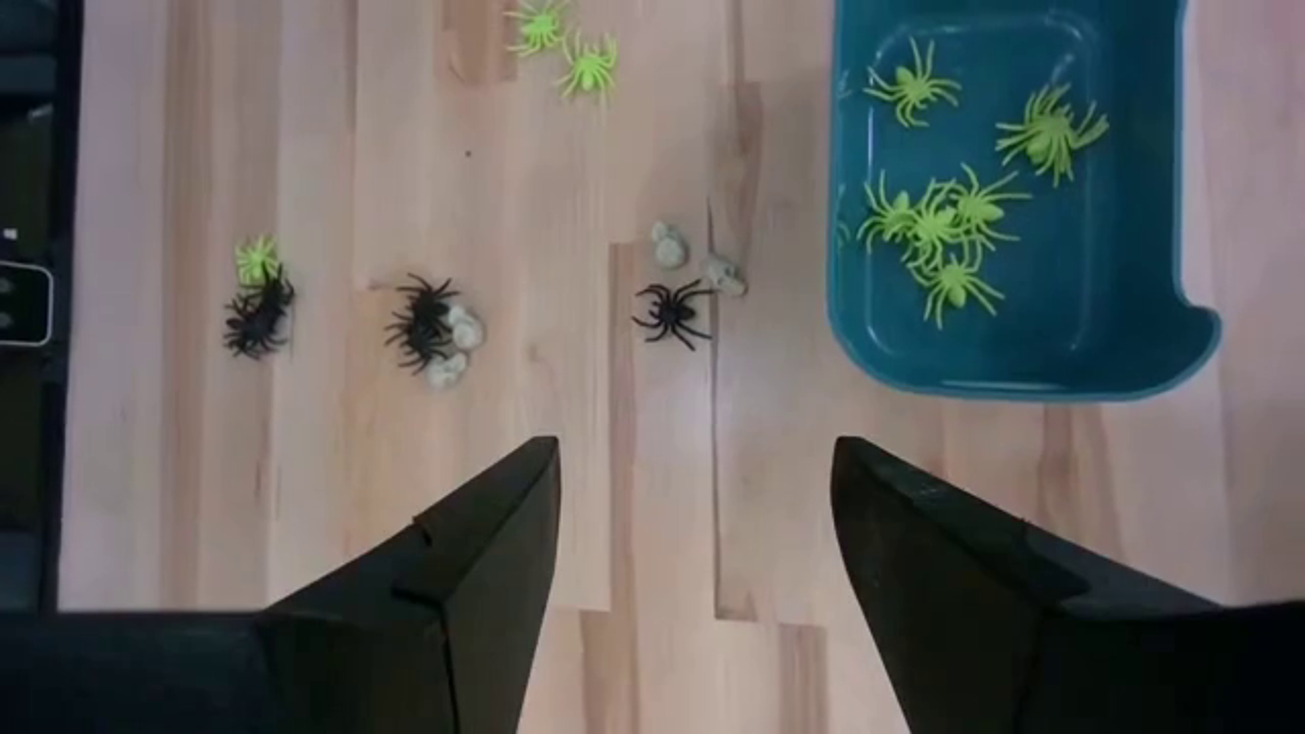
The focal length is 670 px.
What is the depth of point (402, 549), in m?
0.069
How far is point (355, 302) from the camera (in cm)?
31.7
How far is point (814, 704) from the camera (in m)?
0.251
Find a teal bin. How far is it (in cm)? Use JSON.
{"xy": [1098, 335], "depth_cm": 22.3}
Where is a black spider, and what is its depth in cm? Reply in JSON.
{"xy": [423, 333], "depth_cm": 30.2}
